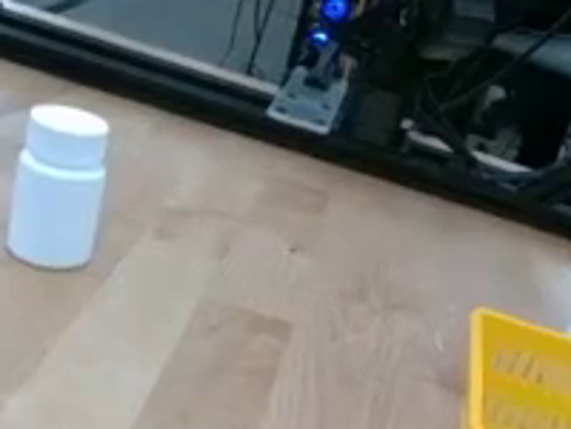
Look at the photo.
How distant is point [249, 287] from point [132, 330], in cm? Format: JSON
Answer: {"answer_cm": 8.2}
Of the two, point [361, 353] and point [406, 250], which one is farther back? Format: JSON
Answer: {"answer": "point [406, 250]"}
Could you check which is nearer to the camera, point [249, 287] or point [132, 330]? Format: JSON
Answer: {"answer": "point [132, 330]"}
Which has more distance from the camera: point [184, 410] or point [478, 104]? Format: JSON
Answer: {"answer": "point [478, 104]"}
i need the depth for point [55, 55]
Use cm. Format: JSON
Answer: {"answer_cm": 71.4}
